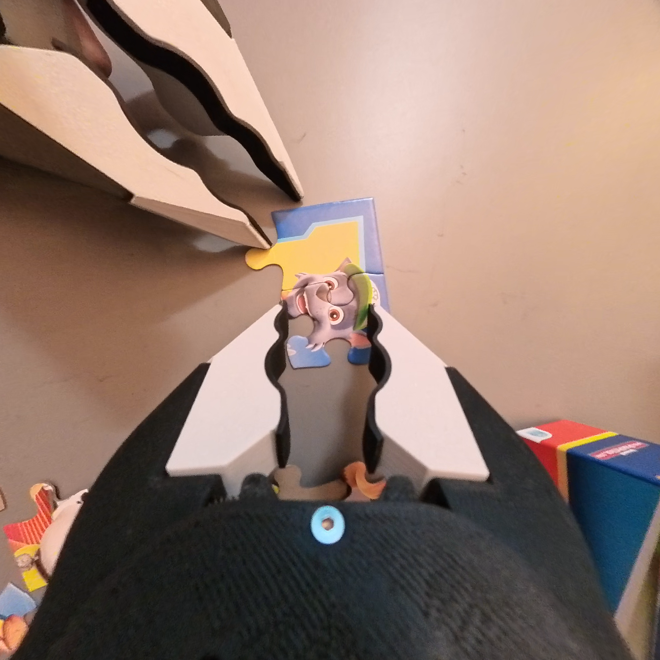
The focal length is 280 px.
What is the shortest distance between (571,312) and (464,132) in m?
0.12

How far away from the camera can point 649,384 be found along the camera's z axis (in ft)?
0.51

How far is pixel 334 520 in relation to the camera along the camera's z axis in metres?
0.05

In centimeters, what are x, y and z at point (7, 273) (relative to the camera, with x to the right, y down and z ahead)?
(-18.1, -3.1, 15.7)

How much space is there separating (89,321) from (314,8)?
0.21 meters

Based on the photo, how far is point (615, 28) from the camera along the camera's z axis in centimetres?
15.5

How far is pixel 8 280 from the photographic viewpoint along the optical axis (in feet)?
0.52

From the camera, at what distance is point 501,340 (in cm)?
15.7

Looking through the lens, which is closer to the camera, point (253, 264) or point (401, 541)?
point (401, 541)

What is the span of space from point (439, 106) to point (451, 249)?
3.11 inches

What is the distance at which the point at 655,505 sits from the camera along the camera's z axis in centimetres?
9.6

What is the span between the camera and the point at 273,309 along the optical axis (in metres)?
0.12

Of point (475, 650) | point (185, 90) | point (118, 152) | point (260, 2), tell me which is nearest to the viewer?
point (475, 650)

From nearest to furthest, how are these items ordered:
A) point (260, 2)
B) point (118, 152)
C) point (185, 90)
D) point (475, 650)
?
point (475, 650), point (118, 152), point (185, 90), point (260, 2)

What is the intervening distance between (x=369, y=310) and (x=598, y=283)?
134 mm

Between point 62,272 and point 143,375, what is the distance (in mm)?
73

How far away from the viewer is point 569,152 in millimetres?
156

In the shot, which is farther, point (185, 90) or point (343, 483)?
point (343, 483)

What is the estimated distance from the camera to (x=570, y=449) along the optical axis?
121mm

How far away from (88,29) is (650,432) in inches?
13.15

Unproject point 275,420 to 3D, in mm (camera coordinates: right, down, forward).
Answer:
(-14, 24, 74)

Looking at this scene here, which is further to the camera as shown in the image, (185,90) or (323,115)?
(323,115)

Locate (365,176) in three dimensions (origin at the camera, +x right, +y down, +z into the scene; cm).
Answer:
(2.0, -8.5, 15.7)
